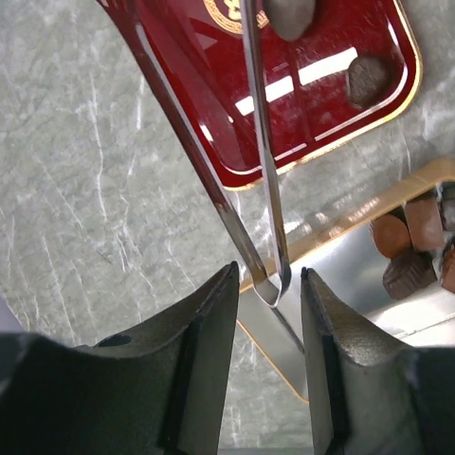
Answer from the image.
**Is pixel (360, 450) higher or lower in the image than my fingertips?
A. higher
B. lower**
B

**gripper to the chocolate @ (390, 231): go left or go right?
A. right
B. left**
A

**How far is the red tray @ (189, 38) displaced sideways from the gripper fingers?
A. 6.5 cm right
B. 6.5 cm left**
B

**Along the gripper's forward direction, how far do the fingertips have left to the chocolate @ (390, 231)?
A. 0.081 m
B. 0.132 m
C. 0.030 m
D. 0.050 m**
A

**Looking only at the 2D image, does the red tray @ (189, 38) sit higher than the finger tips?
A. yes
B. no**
A

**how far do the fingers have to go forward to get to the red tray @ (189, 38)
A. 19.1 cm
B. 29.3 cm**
A

